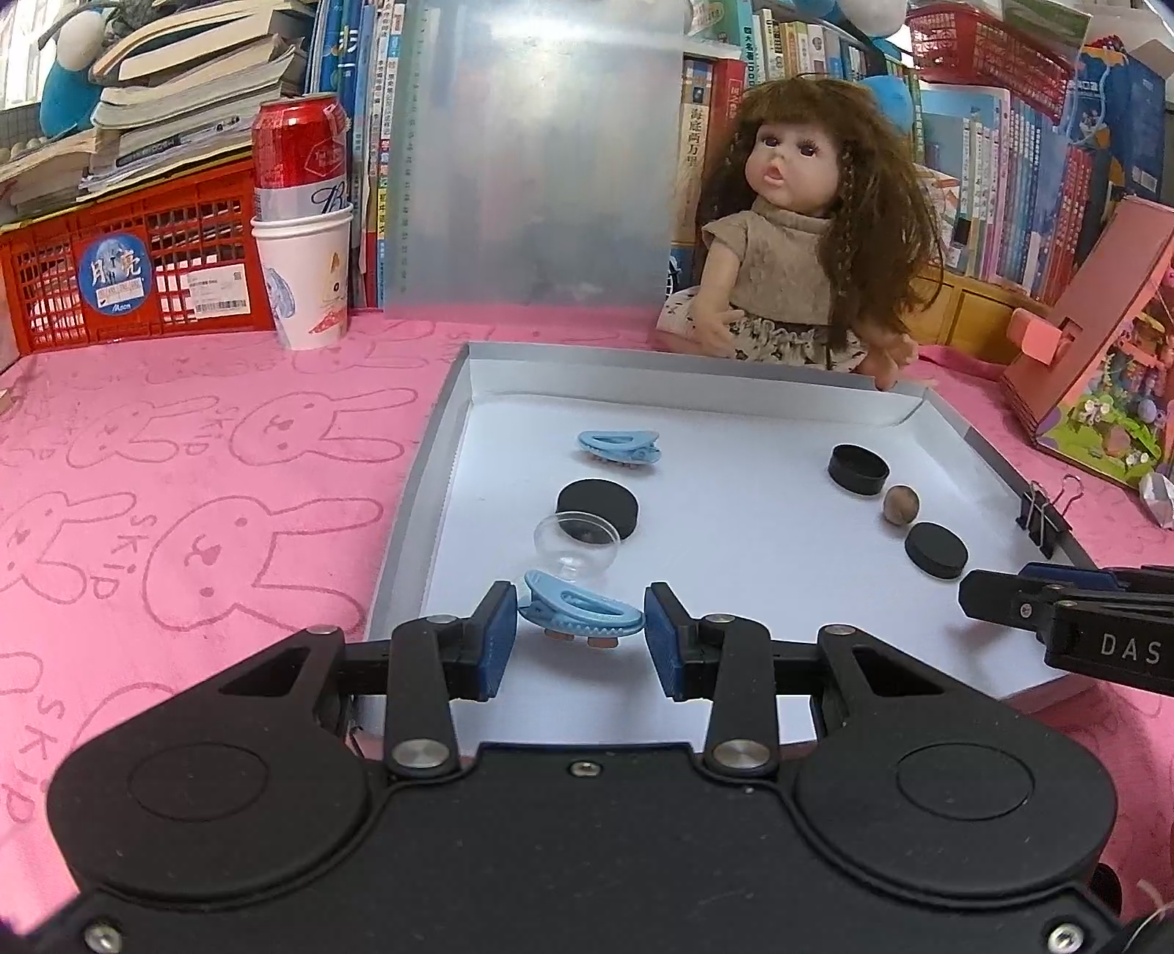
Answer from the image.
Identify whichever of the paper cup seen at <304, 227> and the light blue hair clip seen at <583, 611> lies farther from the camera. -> the paper cup
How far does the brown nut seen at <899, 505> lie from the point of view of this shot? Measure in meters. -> 0.233 meters from the camera.
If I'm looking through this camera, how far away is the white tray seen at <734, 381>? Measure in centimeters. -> Roughly 30.6 centimeters from the viewpoint.
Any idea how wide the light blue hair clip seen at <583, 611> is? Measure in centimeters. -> About 1.5 centimeters.
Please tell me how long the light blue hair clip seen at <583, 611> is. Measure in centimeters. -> Best guess, 3.3 centimeters.
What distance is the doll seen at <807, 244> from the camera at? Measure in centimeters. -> 33.7 centimeters, roughly.
